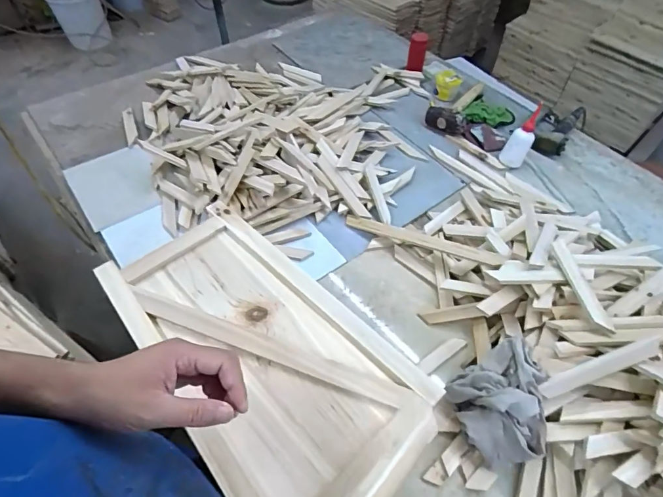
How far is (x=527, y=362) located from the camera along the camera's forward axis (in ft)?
1.969

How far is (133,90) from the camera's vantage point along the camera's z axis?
1315 millimetres

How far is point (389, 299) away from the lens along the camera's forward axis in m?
0.821

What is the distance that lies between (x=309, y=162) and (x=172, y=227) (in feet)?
1.147

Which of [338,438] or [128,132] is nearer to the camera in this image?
[338,438]

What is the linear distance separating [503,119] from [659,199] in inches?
17.77

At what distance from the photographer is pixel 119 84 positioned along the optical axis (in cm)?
134.8

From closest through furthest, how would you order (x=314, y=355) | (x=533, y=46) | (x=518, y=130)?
(x=314, y=355)
(x=518, y=130)
(x=533, y=46)

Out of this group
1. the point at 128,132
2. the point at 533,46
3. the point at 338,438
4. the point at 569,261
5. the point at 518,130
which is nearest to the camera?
the point at 338,438

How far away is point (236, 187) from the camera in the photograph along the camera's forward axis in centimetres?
92.1

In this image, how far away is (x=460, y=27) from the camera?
205.6cm

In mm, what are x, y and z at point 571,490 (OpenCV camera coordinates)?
(362, 364, 575)

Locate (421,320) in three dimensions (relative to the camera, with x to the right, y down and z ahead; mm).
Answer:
(182, 146, 787)

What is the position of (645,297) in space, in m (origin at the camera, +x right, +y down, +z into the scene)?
(0.525, 0.082, 0.631)

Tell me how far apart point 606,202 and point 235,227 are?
919 millimetres

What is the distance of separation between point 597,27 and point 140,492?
217.7 centimetres

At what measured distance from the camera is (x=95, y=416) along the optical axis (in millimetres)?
328

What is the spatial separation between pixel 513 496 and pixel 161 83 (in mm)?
1413

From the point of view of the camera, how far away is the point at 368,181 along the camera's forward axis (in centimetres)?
97.2

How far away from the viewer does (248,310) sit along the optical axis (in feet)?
1.823

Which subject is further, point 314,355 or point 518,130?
point 518,130

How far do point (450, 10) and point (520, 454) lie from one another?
6.353 feet

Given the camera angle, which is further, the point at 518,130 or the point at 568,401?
the point at 518,130
